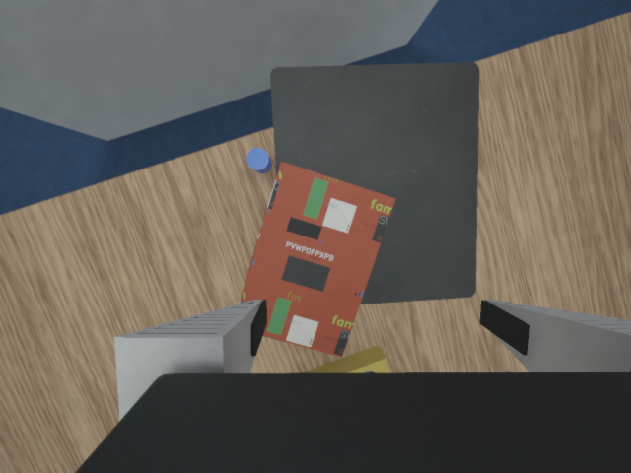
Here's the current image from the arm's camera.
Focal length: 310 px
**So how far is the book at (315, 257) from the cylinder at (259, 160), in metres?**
0.140

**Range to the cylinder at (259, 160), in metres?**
0.349

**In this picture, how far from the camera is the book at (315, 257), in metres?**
0.400

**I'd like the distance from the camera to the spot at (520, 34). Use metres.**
1.186

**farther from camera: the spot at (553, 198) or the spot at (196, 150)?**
spot at (196, 150)

